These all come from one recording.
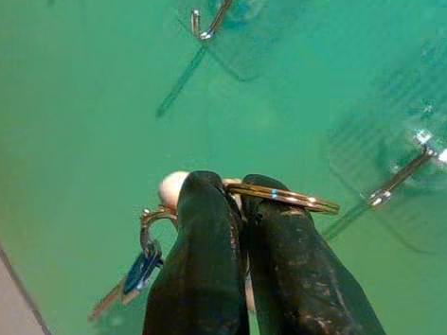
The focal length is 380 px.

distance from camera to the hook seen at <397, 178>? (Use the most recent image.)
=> 14.5 cm
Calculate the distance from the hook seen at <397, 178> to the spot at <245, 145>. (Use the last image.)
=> 6.7 cm
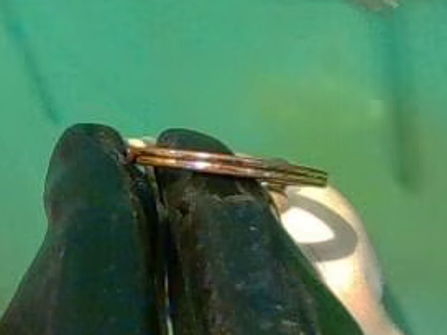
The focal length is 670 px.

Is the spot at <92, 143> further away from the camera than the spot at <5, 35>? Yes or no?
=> no
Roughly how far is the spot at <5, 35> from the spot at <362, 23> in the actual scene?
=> 10.4 cm
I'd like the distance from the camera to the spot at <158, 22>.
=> 15.4 cm
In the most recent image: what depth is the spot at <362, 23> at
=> 13.0 cm
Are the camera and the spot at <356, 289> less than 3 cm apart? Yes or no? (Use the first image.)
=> no
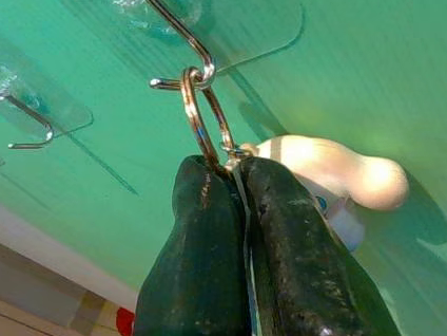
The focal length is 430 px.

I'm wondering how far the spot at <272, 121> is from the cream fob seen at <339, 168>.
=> 2.3 cm
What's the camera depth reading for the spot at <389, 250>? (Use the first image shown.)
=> 15.2 cm
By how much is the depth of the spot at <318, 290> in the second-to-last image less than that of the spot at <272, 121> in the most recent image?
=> 5.7 cm
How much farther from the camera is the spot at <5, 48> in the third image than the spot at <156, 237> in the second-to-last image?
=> 6.8 cm
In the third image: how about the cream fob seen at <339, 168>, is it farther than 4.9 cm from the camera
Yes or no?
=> yes
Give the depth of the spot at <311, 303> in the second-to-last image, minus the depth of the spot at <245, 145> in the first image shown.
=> -11.5 cm
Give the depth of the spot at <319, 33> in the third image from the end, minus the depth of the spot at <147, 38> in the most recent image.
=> 3.5 cm
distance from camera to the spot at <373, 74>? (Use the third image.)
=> 10.0 cm
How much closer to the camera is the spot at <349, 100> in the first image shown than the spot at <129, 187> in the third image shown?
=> 6.4 cm
